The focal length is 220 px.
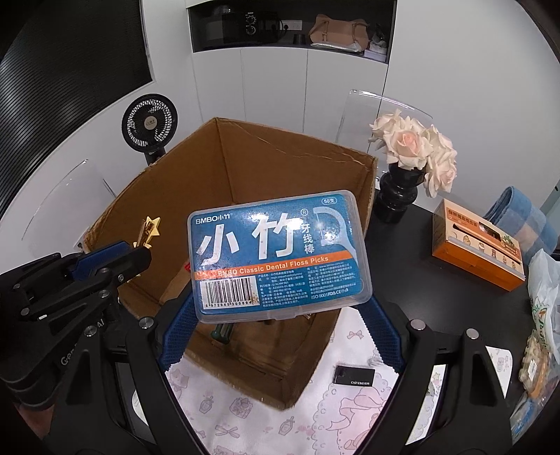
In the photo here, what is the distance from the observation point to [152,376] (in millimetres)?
46

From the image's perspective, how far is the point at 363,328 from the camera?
0.327m

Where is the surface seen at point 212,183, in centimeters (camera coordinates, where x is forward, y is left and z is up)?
(39.5, 12.8, 7.5)

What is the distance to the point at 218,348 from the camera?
11.72 inches

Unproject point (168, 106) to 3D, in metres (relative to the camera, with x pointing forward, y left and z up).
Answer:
(0.667, 0.429, 0.446)

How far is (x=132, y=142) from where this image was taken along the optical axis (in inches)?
24.15

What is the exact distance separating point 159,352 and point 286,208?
3.22 inches

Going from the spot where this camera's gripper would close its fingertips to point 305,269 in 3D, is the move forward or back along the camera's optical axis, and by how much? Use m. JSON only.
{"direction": "back", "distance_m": 0.039}

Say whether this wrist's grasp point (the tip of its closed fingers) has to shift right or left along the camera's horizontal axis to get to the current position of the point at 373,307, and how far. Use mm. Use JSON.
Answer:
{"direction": "right", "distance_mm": 42}

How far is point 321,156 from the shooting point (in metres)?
0.301

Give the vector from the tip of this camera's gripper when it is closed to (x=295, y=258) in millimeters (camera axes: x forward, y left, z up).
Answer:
(-38, -5, 21)

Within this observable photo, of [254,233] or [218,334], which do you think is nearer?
[254,233]

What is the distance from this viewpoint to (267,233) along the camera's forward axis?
9.5 cm

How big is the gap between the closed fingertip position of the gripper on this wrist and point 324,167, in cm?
22.7

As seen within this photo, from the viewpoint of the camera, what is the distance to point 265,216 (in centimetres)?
9.7

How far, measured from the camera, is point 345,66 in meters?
0.864

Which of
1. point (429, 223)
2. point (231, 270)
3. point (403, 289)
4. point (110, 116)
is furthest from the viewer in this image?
point (110, 116)

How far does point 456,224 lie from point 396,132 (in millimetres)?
267

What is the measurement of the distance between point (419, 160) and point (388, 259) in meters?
0.212

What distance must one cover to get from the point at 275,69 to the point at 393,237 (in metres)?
1.124

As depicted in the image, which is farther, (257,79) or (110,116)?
(257,79)

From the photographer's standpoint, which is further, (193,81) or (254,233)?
(193,81)

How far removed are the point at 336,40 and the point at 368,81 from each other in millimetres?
414

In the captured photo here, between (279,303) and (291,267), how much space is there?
16 mm

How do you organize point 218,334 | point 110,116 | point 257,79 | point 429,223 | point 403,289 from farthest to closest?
point 257,79 > point 110,116 > point 429,223 > point 403,289 > point 218,334

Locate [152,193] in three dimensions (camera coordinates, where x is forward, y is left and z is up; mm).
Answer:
(269, 182, 41)

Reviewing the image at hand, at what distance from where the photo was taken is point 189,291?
9.5 cm
